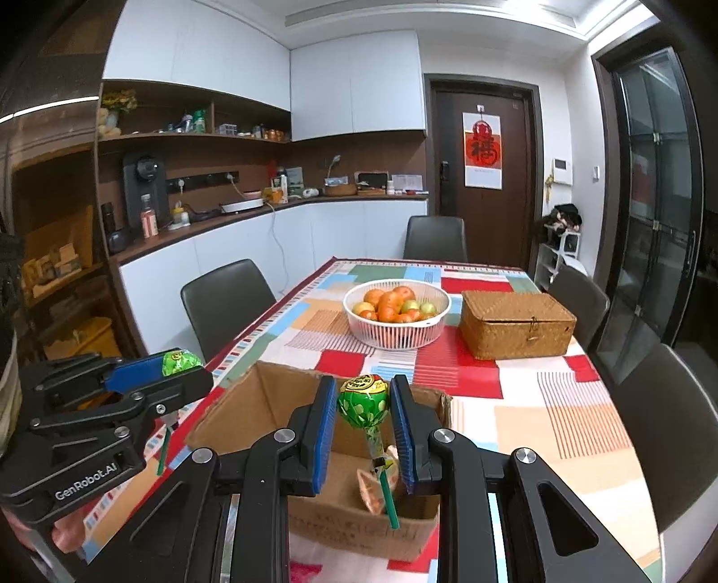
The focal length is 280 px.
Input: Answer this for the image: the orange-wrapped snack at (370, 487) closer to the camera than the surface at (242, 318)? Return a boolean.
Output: True
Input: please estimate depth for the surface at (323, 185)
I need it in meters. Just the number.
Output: 2.203
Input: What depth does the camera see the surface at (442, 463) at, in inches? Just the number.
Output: 2.7
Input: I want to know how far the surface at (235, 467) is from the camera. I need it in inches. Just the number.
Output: 2.5
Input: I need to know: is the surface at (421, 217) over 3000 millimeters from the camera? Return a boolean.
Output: False
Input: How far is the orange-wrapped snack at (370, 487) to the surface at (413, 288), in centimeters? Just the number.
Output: 58.3
